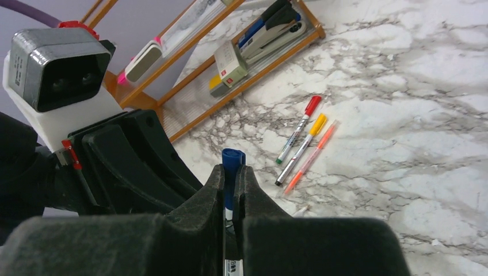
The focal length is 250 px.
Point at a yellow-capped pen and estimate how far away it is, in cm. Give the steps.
Pixel: (320, 121)
Opposite edges: (278, 185), (325, 115)
Span in the image = √((325 − 278)² + (185 − 115)²) = 84 px
Physical span ≈ 14.2 cm
Depth = focal length × physical span ÷ span in the image = 250 × 14.2 ÷ 84 = 42.3 cm
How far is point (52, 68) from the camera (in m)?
0.127
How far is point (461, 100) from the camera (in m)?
0.323
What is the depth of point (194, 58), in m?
0.779
